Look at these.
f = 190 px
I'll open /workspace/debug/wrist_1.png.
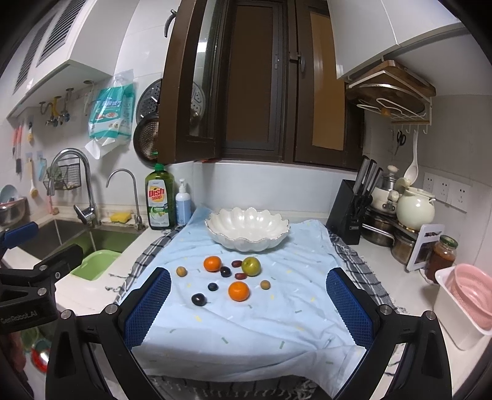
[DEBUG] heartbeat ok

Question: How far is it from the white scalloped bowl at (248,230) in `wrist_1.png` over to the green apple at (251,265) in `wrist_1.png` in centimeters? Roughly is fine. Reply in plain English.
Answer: The distance is about 27 cm.

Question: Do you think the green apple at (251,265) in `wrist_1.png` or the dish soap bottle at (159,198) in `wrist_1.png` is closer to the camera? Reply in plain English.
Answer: It looks like the green apple is nearer.

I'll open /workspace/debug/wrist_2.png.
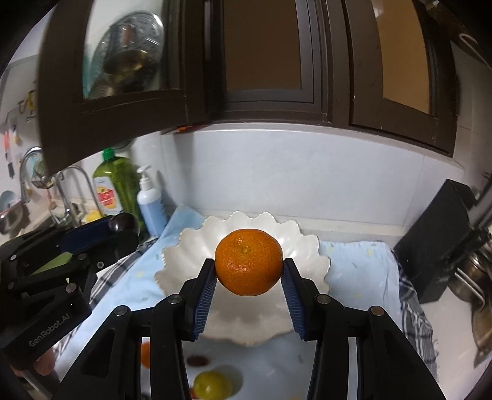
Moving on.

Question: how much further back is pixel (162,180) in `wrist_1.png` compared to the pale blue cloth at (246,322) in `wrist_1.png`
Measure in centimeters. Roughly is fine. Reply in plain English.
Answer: Pixel (162,180) in `wrist_1.png` is 31 cm farther back.

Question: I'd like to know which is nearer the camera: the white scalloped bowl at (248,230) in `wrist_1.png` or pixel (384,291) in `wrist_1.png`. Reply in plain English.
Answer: Pixel (384,291) in `wrist_1.png` is closer.

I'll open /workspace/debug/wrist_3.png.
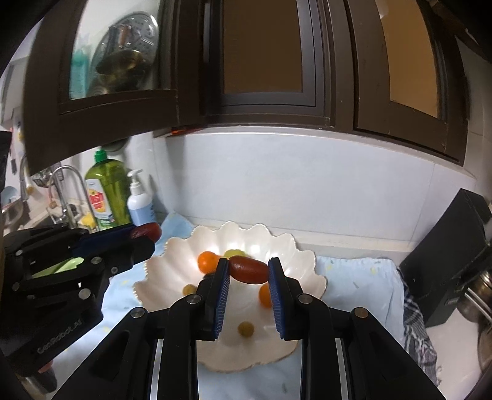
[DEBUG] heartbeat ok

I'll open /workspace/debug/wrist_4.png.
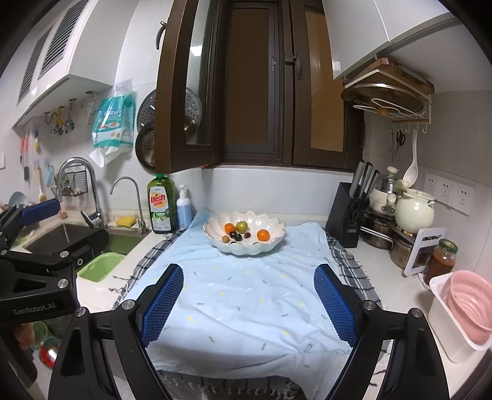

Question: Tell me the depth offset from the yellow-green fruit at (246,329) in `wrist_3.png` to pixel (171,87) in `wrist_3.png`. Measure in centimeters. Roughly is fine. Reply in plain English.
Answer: 4 cm behind.

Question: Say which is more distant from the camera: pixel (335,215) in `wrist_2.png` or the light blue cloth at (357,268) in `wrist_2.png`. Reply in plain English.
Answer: Pixel (335,215) in `wrist_2.png` is the more distant one.

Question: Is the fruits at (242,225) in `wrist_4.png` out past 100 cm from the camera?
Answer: no

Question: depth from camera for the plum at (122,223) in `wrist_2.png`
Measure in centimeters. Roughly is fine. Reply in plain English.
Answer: Maybe 12 cm.

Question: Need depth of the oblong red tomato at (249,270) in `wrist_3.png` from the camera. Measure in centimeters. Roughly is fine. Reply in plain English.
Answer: It's roughly 11 cm from the lens.

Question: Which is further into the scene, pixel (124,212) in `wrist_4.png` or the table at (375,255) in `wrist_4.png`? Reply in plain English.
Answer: My answer is pixel (124,212) in `wrist_4.png`.

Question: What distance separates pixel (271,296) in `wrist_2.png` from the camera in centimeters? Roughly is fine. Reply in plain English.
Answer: Maybe 30 cm.

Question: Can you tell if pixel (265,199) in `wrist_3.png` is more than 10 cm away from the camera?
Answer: yes

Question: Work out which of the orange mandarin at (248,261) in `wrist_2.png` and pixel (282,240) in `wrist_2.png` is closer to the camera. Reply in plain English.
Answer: The closer one is the orange mandarin at (248,261) in `wrist_2.png`.

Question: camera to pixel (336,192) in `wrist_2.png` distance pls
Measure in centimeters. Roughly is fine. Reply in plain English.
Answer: Depth: 36 cm.

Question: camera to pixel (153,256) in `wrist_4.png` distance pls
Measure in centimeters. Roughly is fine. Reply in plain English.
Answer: Roughly 55 cm.

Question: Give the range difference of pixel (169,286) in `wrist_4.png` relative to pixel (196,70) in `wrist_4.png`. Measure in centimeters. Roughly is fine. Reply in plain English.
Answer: Roughly -48 cm.

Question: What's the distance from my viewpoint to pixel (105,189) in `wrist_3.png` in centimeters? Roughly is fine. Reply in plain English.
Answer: That's 32 cm.

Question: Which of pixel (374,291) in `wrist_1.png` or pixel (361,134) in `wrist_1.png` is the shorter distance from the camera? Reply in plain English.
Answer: The closer one is pixel (374,291) in `wrist_1.png`.

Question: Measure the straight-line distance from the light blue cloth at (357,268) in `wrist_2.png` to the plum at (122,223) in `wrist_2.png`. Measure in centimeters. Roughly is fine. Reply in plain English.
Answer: Best guess: 39 cm.

